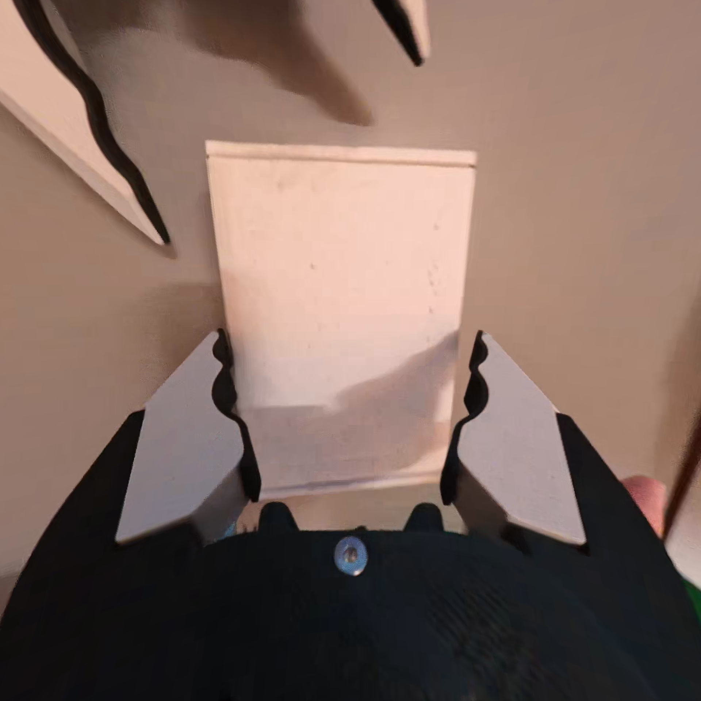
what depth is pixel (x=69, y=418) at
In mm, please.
175 millimeters
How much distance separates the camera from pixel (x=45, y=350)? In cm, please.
16.2 centimeters
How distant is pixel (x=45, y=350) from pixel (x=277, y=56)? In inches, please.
7.7 inches
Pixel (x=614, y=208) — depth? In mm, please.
189 millimeters
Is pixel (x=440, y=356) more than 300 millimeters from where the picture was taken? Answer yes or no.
no
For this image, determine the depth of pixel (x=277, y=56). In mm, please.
142 millimeters
